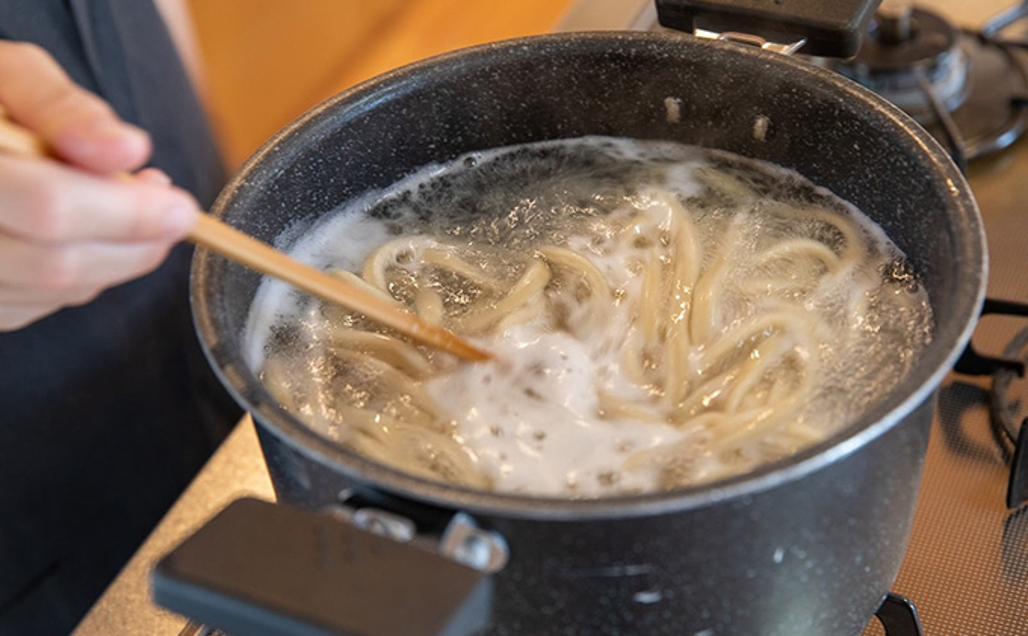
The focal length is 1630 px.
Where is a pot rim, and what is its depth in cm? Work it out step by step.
Pixel: (620, 503)
Edge pixels: (203, 340), (983, 286)
Span in pixels = √((983 - 203)² + (340 - 286)²) = 782 px
Real span ≈ 23.5 cm
Distance = focal length · real span / span in pixels = 1630 · 23.5 / 782 = 49.0 cm
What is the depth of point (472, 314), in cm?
64.6
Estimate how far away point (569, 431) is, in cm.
57.0
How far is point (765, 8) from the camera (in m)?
0.642
